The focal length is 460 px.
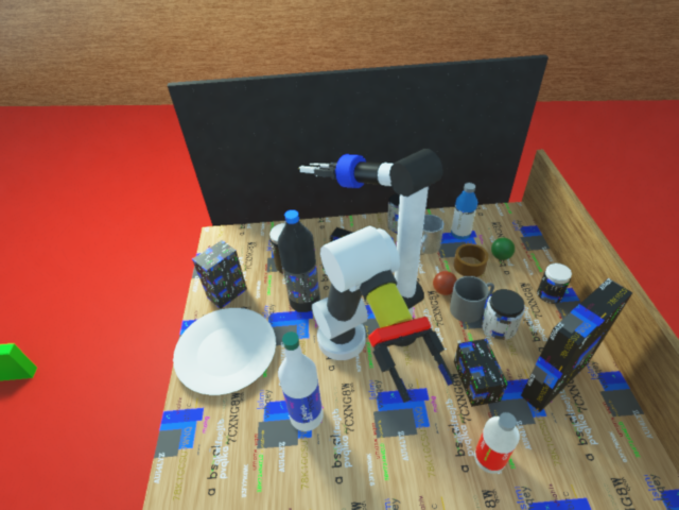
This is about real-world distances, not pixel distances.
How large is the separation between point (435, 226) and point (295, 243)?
511 mm

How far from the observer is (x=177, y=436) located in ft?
3.337

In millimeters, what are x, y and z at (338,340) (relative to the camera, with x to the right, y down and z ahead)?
(-1, 208, 1115)

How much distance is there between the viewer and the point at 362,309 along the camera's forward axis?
1064 mm

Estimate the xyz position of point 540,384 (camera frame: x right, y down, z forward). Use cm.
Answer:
(42.7, 27.3, 96.9)

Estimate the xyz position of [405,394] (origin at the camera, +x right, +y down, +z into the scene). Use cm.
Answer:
(11.0, 23.1, 75.7)

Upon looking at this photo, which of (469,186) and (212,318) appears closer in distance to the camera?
(212,318)

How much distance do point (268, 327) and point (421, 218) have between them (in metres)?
0.534

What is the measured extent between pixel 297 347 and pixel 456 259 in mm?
646

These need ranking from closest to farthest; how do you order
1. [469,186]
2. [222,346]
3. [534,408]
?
1. [534,408]
2. [222,346]
3. [469,186]

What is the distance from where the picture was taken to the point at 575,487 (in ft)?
2.976

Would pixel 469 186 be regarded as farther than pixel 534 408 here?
Yes

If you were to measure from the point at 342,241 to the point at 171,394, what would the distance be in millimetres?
599

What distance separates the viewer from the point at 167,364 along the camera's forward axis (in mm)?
2111

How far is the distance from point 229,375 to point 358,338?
0.326m

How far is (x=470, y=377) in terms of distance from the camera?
1.010m

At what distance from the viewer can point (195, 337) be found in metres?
1.191

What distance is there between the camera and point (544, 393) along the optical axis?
3.192 ft

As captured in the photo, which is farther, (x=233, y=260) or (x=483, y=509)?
(x=233, y=260)

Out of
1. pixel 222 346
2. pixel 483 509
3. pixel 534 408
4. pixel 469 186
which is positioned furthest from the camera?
pixel 469 186

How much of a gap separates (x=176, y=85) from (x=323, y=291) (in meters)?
0.723

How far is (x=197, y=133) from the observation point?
4.657 ft

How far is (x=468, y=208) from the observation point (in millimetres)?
1331
